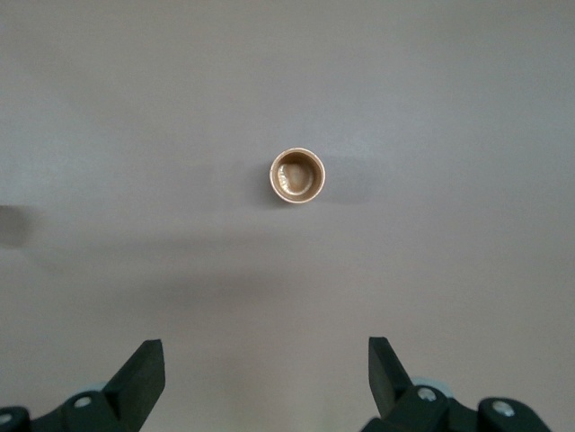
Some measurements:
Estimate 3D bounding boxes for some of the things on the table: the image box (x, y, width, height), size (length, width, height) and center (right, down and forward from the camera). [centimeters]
- small brown cup: [270, 148, 55, 55], [8.4, 8.3, 9.7], [1.6, -6.5, 58.6] cm

